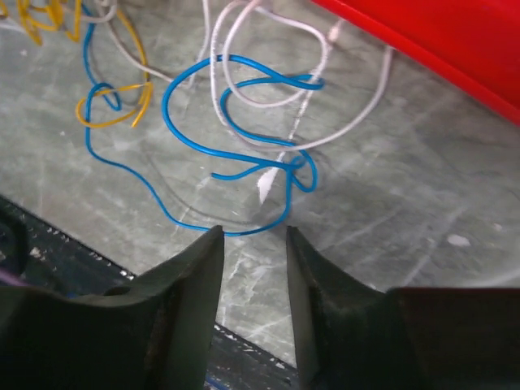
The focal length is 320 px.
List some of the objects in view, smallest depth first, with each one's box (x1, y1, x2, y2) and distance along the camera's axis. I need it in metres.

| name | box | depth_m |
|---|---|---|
| red plastic bin | [313, 0, 520, 124] | 0.073 |
| yellow wire | [116, 9, 150, 81] | 0.141 |
| white wire | [95, 0, 211, 88] | 0.146 |
| yellow wire | [76, 82, 153, 128] | 0.153 |
| yellow wire | [66, 0, 82, 42] | 0.153 |
| blue wire | [81, 4, 122, 111] | 0.164 |

